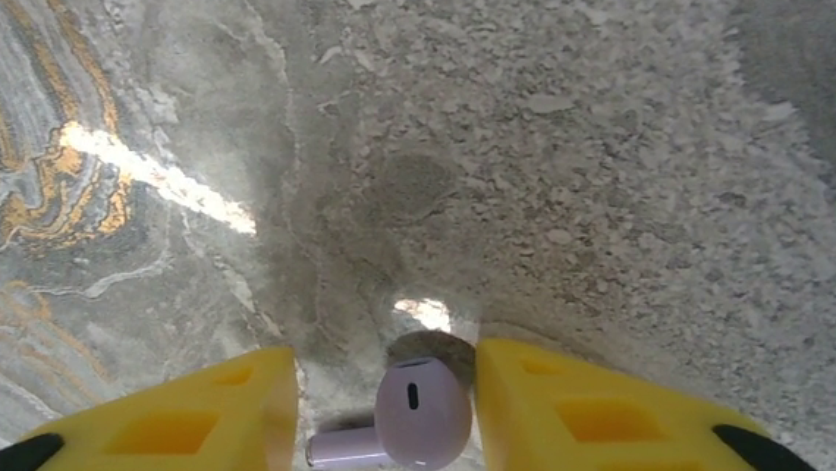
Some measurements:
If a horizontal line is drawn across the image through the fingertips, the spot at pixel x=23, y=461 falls below it.
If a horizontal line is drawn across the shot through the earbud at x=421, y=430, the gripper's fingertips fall above it.
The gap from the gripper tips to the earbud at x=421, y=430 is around 0.01 meters.
